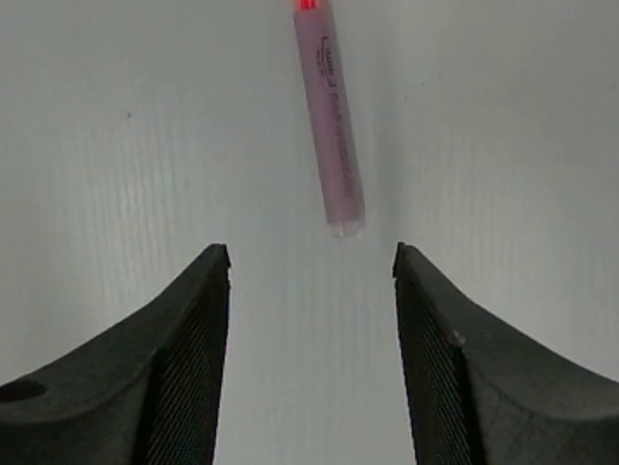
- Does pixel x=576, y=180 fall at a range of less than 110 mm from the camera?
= Nope
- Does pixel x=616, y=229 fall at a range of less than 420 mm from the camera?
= Yep
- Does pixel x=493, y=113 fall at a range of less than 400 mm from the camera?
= Yep
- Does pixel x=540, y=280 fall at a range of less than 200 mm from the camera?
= Nope
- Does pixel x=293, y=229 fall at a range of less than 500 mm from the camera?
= Yep
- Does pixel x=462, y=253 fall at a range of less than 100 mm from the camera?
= Nope
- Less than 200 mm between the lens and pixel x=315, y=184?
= Nope
